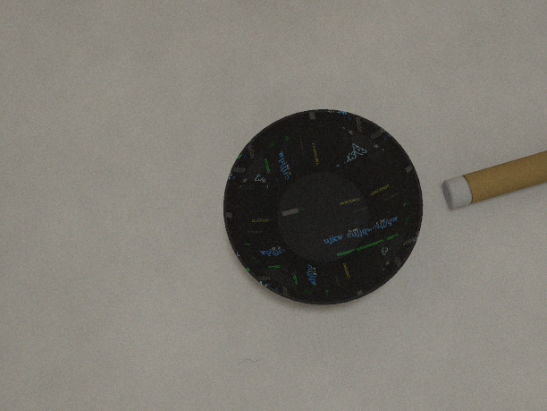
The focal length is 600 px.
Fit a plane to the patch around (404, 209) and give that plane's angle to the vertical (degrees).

33°

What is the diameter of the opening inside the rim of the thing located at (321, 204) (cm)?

9 centimeters

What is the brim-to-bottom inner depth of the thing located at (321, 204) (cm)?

3 centimeters

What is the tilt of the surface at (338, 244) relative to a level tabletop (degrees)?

0°

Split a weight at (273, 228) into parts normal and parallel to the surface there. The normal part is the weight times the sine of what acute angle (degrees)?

40°

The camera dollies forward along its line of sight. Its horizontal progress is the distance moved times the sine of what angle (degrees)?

13°

